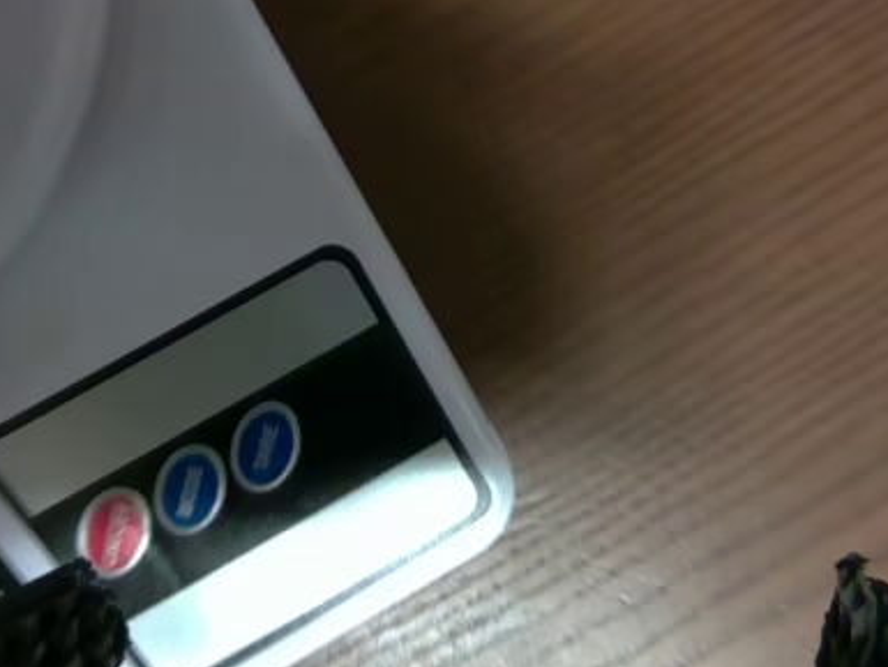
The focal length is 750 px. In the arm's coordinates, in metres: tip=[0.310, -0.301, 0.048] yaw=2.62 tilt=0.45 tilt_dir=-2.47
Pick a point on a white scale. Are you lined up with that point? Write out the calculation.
White scale: pixel (88, 347)
Where the gripper would land: (432, 535)
Gap right in the picture ≈ -0.055 m
Gap up in the picture ≈ 0.034 m
Picture right, in the arm's axes = (cos(yaw), sin(yaw)) = (cos(2.62), sin(2.62)) = (-0.867, 0.498)
Picture up, in the arm's axes = (-sin(yaw), cos(yaw)) = (-0.498, -0.867)
Move = gap right · picture right + gap up · picture up = -0.055 · (-0.867, 0.498) + 0.034 · (-0.498, -0.867) = (0.031, -0.057) m
Goal = tip + move = (0.310, -0.301) + (0.031, -0.057) = (0.341, -0.358) m
Length of the move = √(0.031² + (-0.057)²) = 0.065 m
Lined up (within 0.02 m)? 0.065 ≥ 0.02, so no
